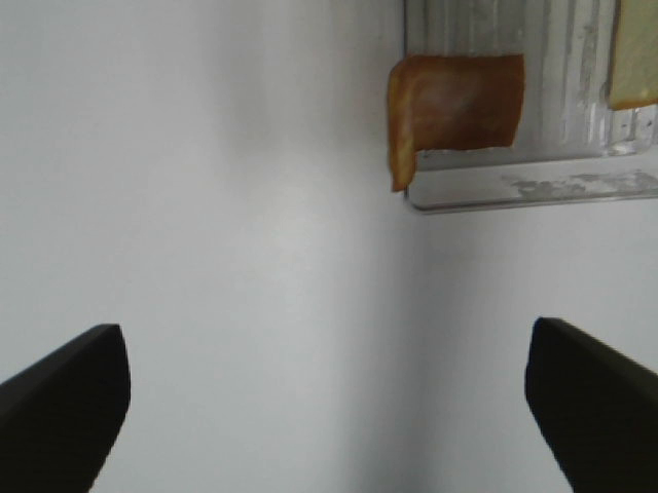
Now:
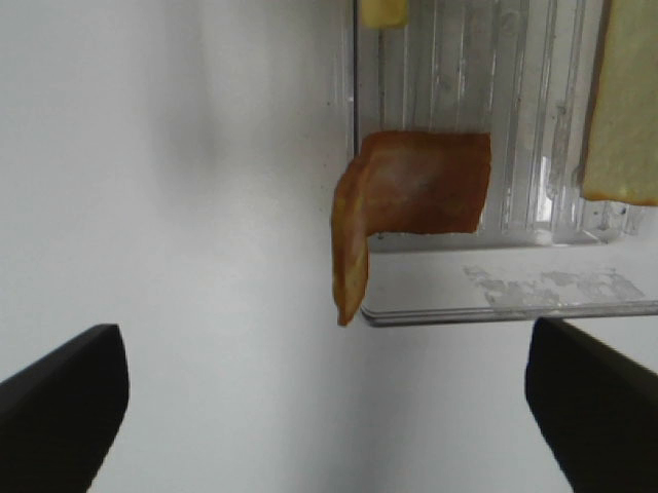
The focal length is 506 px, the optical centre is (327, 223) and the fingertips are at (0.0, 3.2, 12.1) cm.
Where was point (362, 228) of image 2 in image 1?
[411, 120]
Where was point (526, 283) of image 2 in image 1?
[557, 182]
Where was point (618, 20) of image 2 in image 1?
out of view
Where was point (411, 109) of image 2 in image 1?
[452, 38]
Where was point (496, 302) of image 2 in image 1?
[528, 194]
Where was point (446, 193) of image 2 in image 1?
[485, 111]
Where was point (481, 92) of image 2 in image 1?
[515, 17]
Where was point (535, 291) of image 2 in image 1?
[564, 186]
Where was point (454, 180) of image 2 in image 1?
[492, 98]
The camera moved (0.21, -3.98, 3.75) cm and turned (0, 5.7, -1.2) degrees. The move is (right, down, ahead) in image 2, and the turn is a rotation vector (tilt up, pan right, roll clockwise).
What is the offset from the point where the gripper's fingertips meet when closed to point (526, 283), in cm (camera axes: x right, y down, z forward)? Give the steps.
Same point in image 1: (557, 182)
Lens distortion: small
Corrected for the turn = (557, 182) rotated by (0, -5.7, 1.2) degrees = (499, 188)
Shift in y = 188 - 283 = -95 px
Pixels from centre = 188 - 223 = -35 px
Depth = (focal length * move down - pixels from centre * move ahead) / shift = (506 * (-3.98) - (-35) * 3.75) / (-95) = (-2013.88 - (-131.25)) / (-95) = -1882.63 / (-95) = 19.8 cm
Right of the camera = (x - centre x) * depth / focal length = (526 - 327) * 19.8 / 506 = 7.8 cm
Down from the camera = (y - centre y) * depth / focal length = (283 - 223) * 19.8 / 506 = 2.3 cm
From the fingertips = (right, down, depth) - fingertips = (7.8, 2.3, 19.8) - (0.0, 3.2, 12.1) = (7.8, -0.9, 7.7) cm
Would the fingertips close on that exact spot? no
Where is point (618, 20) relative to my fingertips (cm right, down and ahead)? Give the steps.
Same point in image 1: out of view, so can't triangulate
Depth by eye ~ 18.8 cm
Right of the camera = (x - centre x) * depth / focal length = (618 - 327) * 18.8 / 506 = 10.8 cm
Down from the camera = (y - centre y) * depth / focal length = (20 - 223) * 18.8 / 506 = -7.5 cm
From the fingertips = (right, down, depth) - fingertips = (10.8, -7.5, 18.8) - (0.0, 3.2, 12.1) = (10.8, -10.7, 6.7) cm
Would the fingertips close on that exact spot? no
